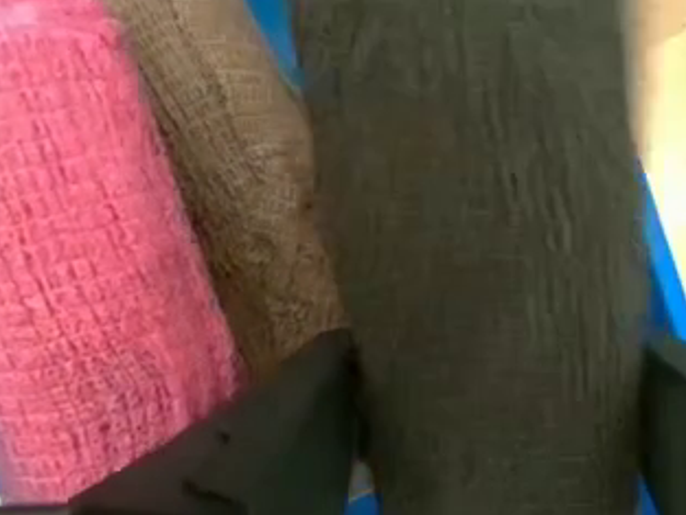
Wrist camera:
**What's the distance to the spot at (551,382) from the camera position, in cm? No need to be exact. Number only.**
9

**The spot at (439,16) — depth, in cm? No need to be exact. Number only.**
8

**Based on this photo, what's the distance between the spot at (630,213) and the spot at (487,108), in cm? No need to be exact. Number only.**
2

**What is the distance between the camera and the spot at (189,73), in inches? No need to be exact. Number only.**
4

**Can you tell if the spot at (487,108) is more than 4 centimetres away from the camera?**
Yep.

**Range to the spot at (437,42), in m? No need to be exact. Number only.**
0.08

